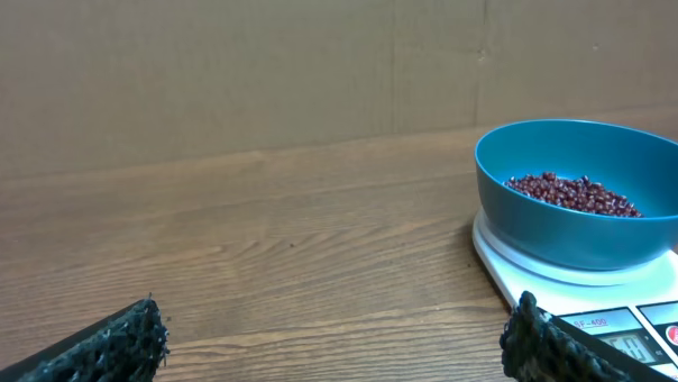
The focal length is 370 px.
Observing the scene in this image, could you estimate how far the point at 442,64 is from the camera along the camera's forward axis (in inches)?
22.93

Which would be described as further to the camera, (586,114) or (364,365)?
(586,114)

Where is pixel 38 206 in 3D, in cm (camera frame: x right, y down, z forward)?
(-42.7, 2.2, 51.8)

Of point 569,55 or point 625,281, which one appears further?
point 569,55

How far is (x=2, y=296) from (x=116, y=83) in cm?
32.1

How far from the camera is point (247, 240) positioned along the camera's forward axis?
404 mm

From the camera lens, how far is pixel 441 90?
603 millimetres

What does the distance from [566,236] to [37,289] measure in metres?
0.480

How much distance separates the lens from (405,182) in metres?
0.482

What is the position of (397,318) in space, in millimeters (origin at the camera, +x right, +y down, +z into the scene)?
(48, 104, 295)

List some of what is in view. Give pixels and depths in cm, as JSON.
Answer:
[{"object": "plain brown cardboard wall", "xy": [207, 66], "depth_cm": 54.8}]

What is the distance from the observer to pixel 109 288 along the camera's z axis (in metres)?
0.359

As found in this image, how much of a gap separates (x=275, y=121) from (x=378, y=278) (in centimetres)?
35.6

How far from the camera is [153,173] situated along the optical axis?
0.576 meters

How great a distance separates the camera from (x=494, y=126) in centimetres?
61.8

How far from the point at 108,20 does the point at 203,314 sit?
439 millimetres

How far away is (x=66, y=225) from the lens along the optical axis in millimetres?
467

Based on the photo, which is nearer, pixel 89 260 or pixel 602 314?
pixel 602 314
